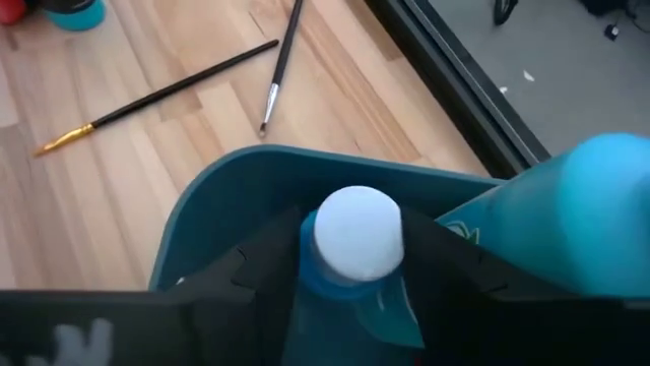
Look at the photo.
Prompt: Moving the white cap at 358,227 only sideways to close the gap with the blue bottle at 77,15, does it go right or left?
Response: left

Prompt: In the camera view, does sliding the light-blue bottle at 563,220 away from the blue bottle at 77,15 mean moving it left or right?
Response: right

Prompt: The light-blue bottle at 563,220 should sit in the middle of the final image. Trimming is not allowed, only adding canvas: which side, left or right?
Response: right

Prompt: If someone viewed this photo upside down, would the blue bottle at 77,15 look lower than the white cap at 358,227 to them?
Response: yes

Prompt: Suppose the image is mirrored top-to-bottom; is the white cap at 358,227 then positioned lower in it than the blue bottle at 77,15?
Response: no

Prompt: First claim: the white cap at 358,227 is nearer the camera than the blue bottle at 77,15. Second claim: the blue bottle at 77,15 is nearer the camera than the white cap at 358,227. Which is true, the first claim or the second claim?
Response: the first claim

